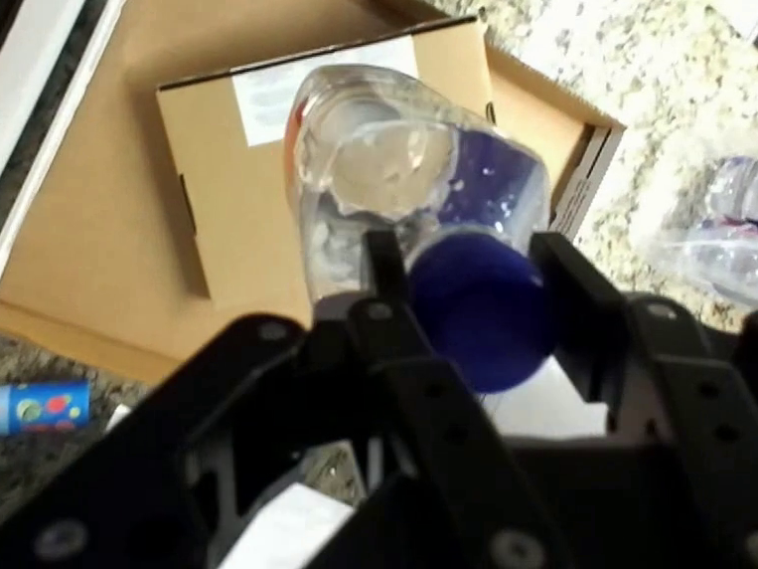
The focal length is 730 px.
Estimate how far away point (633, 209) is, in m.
0.666
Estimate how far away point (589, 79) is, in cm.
62.5
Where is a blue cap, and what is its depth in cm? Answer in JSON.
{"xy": [480, 303], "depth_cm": 15.1}
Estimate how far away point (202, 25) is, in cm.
51.8
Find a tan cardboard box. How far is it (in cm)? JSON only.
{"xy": [224, 109], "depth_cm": 49.9}
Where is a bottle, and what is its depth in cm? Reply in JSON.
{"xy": [400, 164], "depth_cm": 19.8}
